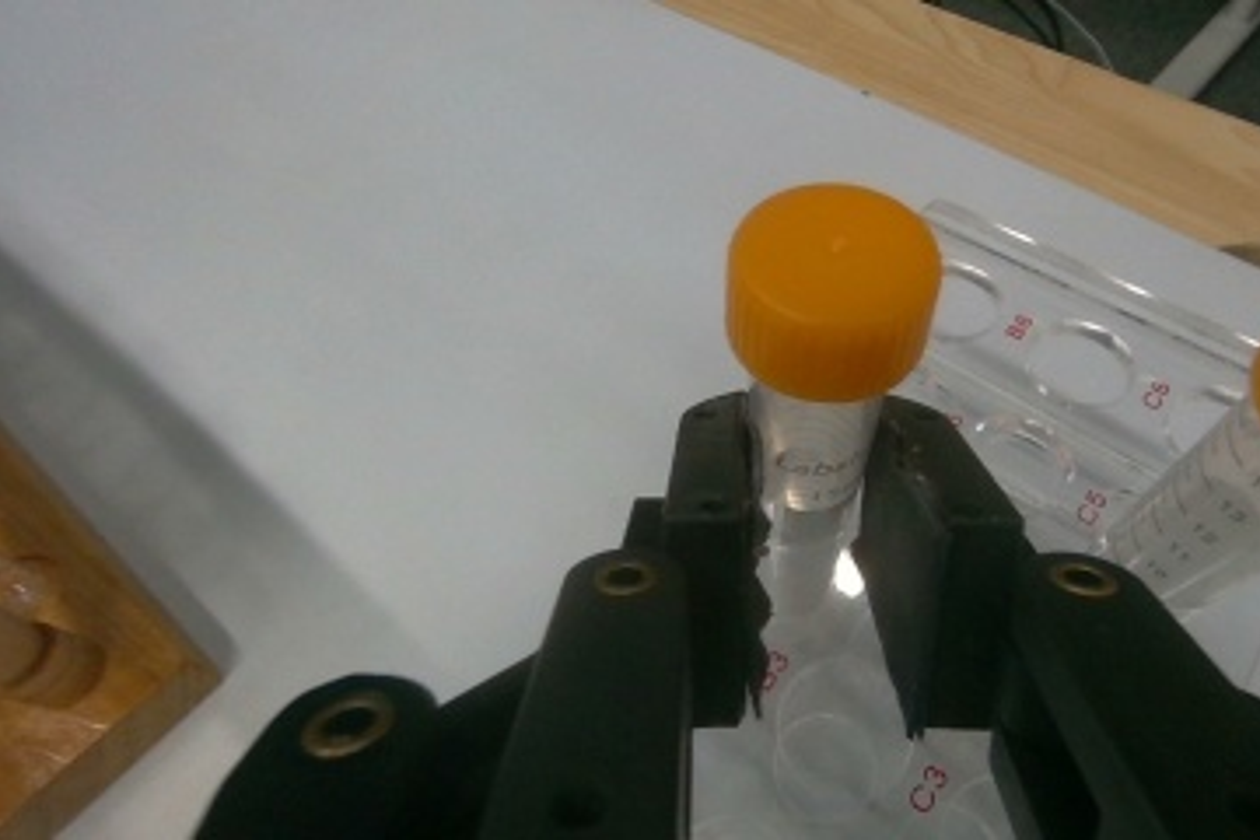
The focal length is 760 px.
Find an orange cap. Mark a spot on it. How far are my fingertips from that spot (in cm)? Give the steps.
Where the fingertips would meet: at (794, 463), depth ~ 11.2 cm
Orange cap: at (834, 253), depth ~ 6.2 cm
Forward = object depth - fingertip depth = 6.2 - 11.2 = -5.0 cm
Right of the fingertips ~ -0.1 cm
Down from the fingertips ~ -2.0 cm
Straight-line distance = sqrt(forward**2 + right**2 + down**2) = sqrt((-5.0)**2 + (-0.1)**2 + (-2.0)**2) = 5.4 cm
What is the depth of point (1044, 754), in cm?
7.0
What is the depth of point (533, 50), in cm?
30.5
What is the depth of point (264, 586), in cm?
18.6
